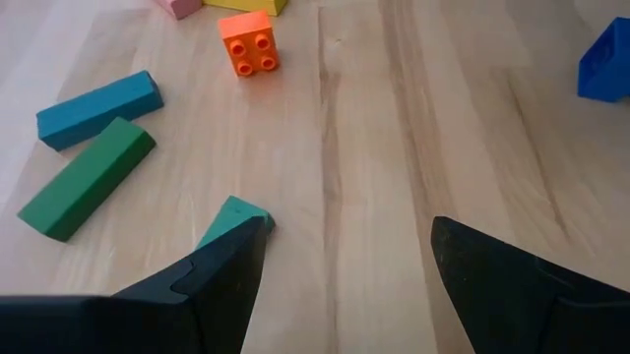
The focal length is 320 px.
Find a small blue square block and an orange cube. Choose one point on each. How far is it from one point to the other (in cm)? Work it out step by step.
Small blue square block: at (604, 63), depth ≈ 17.5 cm
Orange cube: at (246, 29), depth ≈ 19.5 cm
Offset in the image plane ≈ 20.5 cm
Depth offset = 19.5 - 17.5 = 2.0 cm
Distance = sqrt(offset in the image plane^2 + depth offset^2) = sqrt(20.5^2 + 2.0^2) = 20.6 cm
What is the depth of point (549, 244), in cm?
15.2
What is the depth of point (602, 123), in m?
0.18
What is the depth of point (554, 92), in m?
0.20
